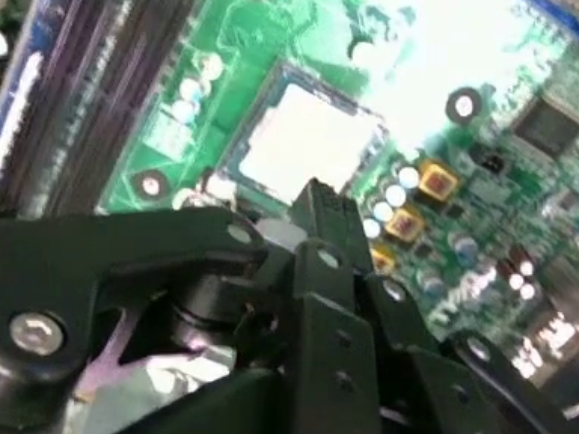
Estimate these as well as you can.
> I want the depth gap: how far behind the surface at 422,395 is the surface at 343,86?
About 0.102 m
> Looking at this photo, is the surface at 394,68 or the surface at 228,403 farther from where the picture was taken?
The surface at 394,68
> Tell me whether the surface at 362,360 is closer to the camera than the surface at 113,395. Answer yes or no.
Yes
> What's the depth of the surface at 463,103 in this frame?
About 0.197 m
